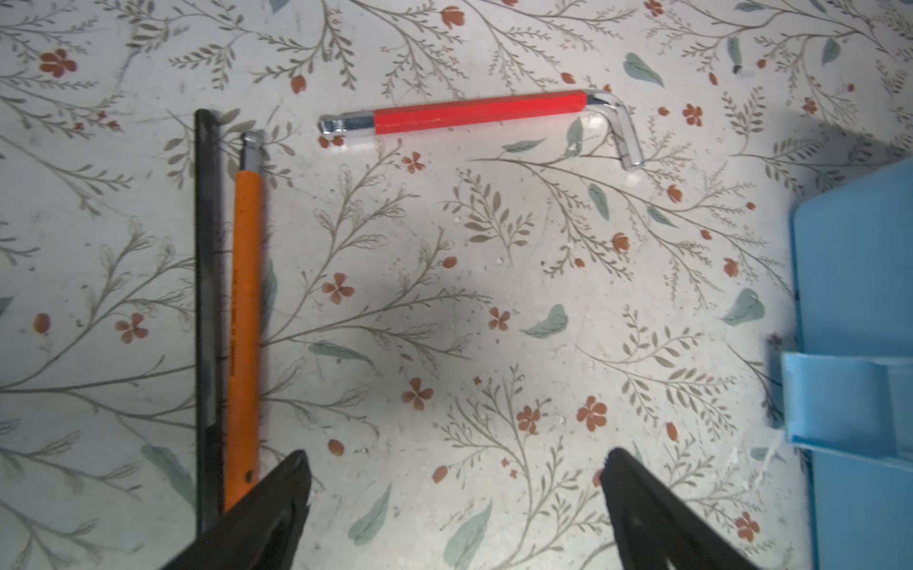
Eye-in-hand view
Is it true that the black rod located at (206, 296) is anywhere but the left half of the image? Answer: no
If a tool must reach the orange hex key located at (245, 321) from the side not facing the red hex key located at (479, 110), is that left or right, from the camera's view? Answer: left
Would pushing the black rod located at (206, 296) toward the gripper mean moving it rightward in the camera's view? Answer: yes
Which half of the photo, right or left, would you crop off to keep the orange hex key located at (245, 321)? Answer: right
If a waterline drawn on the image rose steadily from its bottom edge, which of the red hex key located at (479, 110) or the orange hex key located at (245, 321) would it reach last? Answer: the red hex key
